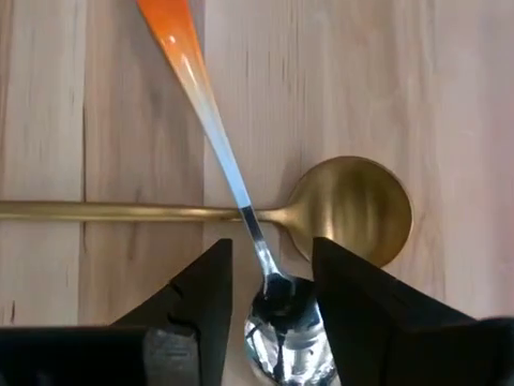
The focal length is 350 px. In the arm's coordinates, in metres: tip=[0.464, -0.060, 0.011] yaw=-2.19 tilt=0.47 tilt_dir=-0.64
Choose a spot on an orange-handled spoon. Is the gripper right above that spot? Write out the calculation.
Orange-handled spoon: at (213, 135)
Going straight down, the gripper lands at: (273, 250)
Error right in the picture ≈ -0.020 m
Error up in the picture ≈ 0.041 m
Picture right, in the arm's axes = (cos(yaw), sin(yaw)) = (cos(-2.19), sin(-2.19)) = (-0.580, -0.814)
Picture up, in the arm's axes = (-sin(yaw), cos(yaw)) = (0.814, -0.580)
Move = error right · picture right + error up · picture up = -0.020 · (-0.580, -0.814) + 0.041 · (0.814, -0.580) = (0.045, -0.007) m
New position = tip + move = (0.464, -0.060) + (0.045, -0.007) = (0.509, -0.067) m
Length of the move = √(0.045² + (-0.007)²) = 0.046 m
Lined up (within 0.02 m)? 0.046 ≥ 0.02, so no
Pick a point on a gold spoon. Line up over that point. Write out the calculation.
Gold spoon: at (348, 209)
Going straight down, the gripper lands at: (273, 250)
Error right in the picture ≈ 0.025 m
Error up in the picture ≈ 0.014 m
Picture right, in the arm's axes = (cos(yaw), sin(yaw)) = (cos(-2.19), sin(-2.19)) = (-0.580, -0.814)
Picture up, in the arm's axes = (-sin(yaw), cos(yaw)) = (0.814, -0.580)
Move = error right · picture right + error up · picture up = 0.025 · (-0.580, -0.814) + 0.014 · (0.814, -0.580) = (-0.003, -0.028) m
New position = tip + move = (0.464, -0.060) + (-0.003, -0.028) = (0.461, -0.088) m
Length of the move = √((-0.003)² + (-0.028)²) = 0.028 m
Lined up before moving (within 0.02 m)? 0.028 ≥ 0.02, so no
